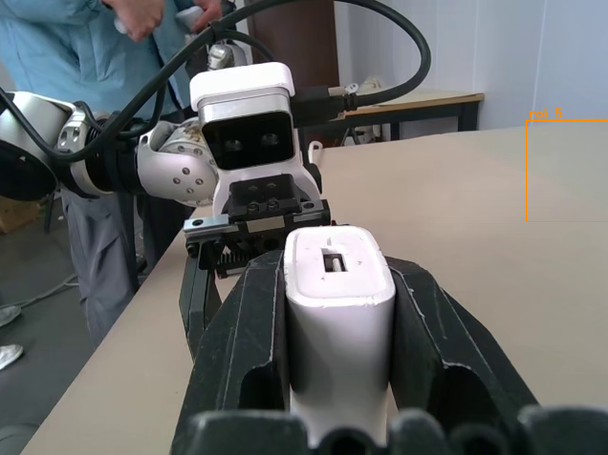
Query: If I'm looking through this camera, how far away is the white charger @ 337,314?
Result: 7.1 centimeters.
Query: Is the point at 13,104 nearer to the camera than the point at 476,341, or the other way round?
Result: The point at 476,341.
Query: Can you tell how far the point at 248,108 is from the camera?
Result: 15.9 centimeters.
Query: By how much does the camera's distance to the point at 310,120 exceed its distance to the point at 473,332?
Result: 12.6 centimeters.
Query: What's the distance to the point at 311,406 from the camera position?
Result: 8.2 centimeters.
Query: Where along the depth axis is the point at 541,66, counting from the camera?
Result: 94.5 centimeters.
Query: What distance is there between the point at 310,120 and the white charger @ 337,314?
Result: 13.8 centimeters.
